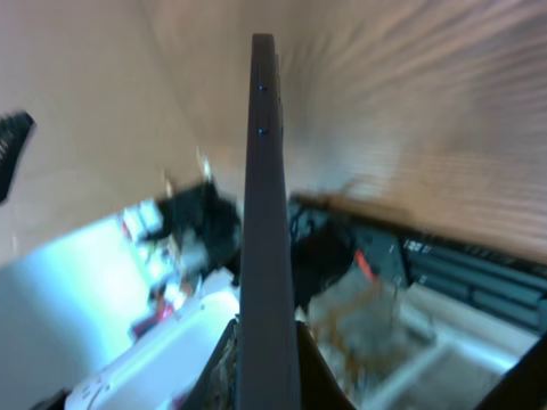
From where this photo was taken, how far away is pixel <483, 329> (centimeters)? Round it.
35 cm.
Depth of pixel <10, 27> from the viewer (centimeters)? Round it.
72 cm.
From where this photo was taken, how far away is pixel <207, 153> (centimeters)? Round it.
87 cm.
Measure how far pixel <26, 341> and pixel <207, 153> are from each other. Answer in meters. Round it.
3.46 m.
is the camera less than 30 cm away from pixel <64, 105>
No.
